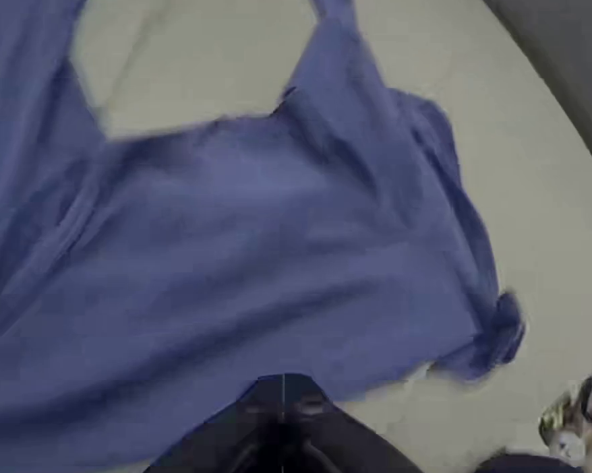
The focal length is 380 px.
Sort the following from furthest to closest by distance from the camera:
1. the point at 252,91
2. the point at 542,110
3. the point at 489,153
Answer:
the point at 542,110 → the point at 489,153 → the point at 252,91

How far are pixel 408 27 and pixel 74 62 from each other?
0.562 m

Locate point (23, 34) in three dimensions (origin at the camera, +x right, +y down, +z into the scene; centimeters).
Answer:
(-21.5, -15.7, 22.3)

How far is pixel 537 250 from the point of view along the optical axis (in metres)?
0.484

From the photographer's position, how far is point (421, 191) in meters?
0.349

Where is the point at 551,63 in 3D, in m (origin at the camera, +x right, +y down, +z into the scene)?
(0.762, -0.493, 0.897)

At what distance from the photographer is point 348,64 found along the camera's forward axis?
0.411 metres

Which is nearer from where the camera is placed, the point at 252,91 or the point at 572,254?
the point at 252,91

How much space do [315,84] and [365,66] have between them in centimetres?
9.6

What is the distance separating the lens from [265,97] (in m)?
0.327

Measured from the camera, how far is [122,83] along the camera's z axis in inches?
10.20

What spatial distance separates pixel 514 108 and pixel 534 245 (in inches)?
14.26

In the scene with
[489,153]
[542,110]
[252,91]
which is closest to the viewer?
[252,91]

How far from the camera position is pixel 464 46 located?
70.6 centimetres

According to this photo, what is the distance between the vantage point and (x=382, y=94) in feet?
1.316

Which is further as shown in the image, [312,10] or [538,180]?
[538,180]

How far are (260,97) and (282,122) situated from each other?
0.106 ft

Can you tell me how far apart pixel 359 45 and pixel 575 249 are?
50.5cm

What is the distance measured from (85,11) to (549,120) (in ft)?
3.241

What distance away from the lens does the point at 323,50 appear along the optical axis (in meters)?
0.404

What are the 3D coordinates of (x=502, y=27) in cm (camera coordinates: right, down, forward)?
(69.5, -67.8, 102.9)

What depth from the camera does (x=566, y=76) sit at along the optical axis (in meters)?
0.867
